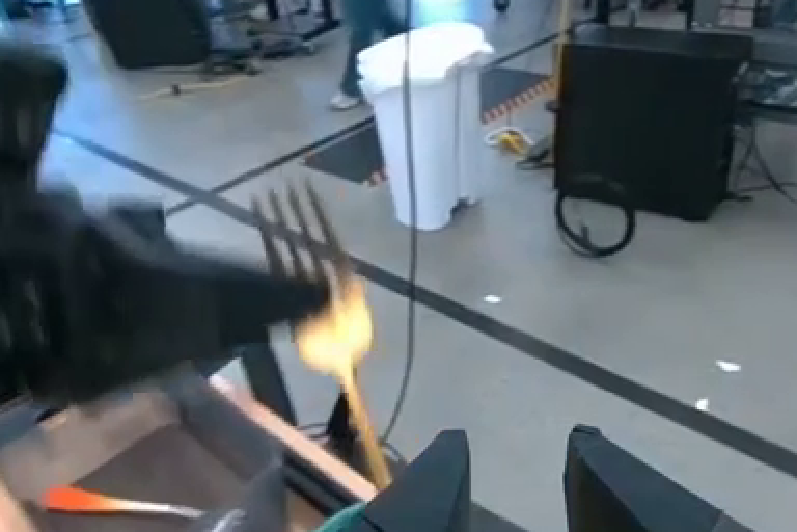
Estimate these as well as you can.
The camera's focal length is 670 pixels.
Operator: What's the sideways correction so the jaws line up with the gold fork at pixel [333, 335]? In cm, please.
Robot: About 5.4 cm to the left.
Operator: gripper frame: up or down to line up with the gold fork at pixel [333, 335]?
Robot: Move down.
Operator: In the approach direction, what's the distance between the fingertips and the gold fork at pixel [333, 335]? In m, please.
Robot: 0.119 m from the fingertips.
